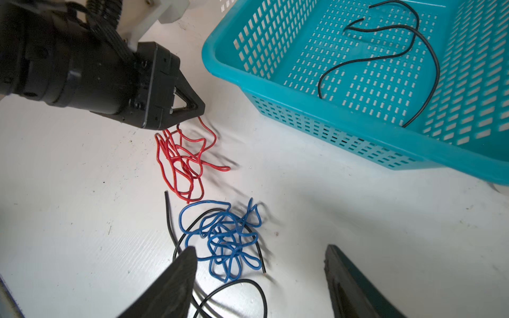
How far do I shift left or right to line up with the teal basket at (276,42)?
0.023 m to the right.
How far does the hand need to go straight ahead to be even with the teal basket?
0.232 m more.
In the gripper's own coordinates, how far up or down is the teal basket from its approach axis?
Looks like 0.109 m up.
